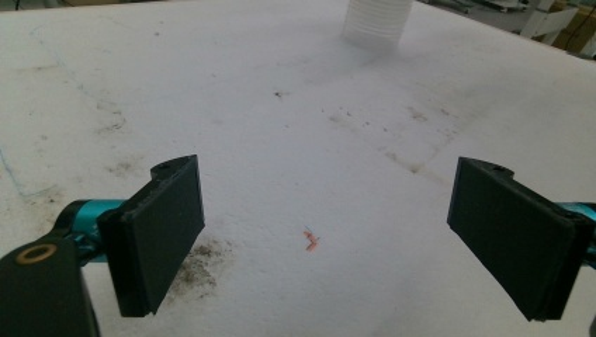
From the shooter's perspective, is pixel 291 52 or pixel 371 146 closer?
pixel 371 146

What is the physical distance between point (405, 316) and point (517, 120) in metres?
0.245

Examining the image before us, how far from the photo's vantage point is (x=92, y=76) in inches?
8.93

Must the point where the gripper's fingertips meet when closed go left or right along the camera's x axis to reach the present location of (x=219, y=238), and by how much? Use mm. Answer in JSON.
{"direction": "left", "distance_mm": 45}

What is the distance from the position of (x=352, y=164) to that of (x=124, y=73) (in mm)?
190

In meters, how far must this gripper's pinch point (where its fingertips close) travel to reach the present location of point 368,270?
0.052

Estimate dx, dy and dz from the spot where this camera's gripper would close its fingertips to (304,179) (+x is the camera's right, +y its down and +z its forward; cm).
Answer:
(-0.6, -0.1, 6.5)

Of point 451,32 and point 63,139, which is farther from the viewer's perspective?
point 451,32

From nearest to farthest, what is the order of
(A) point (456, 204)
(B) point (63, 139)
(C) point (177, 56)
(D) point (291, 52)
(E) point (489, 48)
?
(A) point (456, 204)
(B) point (63, 139)
(C) point (177, 56)
(D) point (291, 52)
(E) point (489, 48)

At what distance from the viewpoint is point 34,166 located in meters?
0.156

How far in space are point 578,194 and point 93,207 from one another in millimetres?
276

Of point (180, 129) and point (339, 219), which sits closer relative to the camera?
point (339, 219)

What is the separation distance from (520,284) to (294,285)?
3.17 inches

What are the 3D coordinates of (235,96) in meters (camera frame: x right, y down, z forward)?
(-0.049, -0.056, 0.236)

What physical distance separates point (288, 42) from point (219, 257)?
27.5cm

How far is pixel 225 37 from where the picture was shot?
1.061 ft

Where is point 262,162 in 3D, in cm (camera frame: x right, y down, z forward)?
(-2.2, -0.4, 18.4)

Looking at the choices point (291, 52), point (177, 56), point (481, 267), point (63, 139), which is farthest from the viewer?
point (291, 52)

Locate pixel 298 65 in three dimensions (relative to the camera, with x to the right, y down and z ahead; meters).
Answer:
(0.000, -0.100, 0.296)

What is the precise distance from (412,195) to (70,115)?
0.709ft

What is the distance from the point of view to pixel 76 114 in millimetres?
192

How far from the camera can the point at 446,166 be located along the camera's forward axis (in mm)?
209

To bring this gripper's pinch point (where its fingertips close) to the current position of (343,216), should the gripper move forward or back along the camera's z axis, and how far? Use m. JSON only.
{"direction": "forward", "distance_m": 0.047}

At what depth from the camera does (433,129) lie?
24.3cm

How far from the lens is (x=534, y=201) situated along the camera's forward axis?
72 millimetres

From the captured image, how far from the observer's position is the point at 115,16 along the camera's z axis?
0.324 metres

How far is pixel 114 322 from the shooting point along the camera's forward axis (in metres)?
0.106
